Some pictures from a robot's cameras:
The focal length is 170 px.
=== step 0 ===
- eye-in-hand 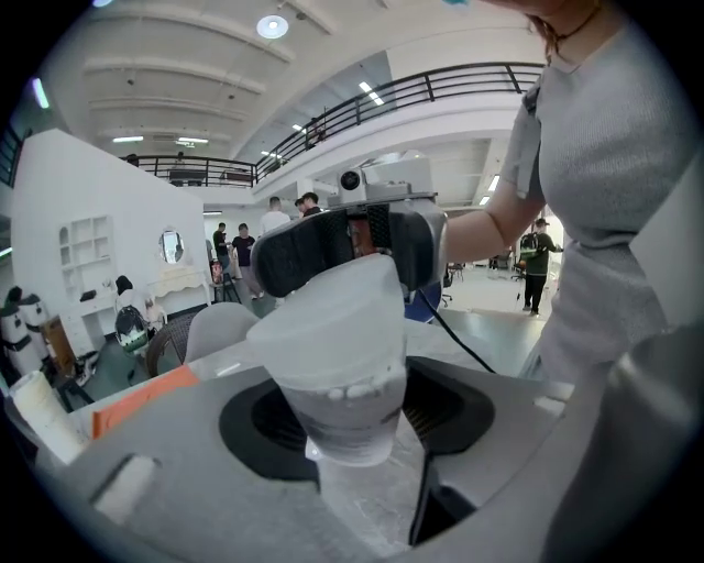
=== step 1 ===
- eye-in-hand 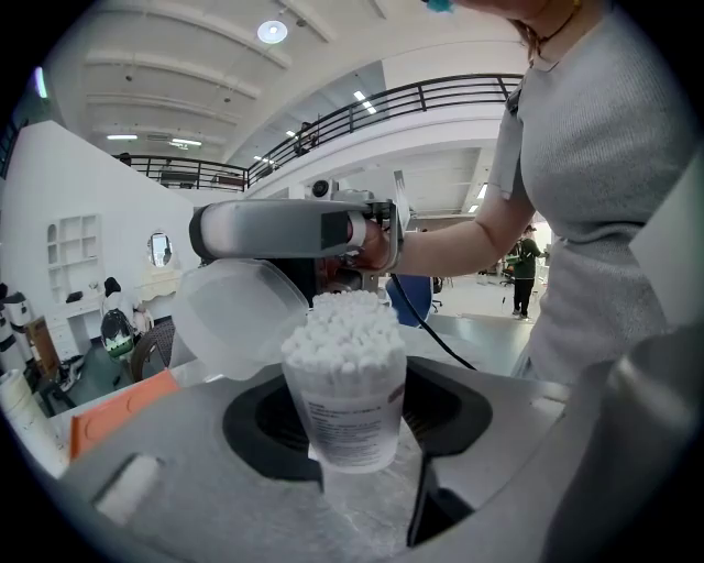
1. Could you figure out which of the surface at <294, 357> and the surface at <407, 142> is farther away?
surface at <407, 142>
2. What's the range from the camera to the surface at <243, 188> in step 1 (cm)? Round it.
422
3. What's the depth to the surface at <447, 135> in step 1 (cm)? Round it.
158
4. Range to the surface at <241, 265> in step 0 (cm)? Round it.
266
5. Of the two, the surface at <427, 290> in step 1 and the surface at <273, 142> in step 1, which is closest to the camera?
surface at <427, 290> in step 1
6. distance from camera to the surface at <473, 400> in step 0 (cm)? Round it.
13
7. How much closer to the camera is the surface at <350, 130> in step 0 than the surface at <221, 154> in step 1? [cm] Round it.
275
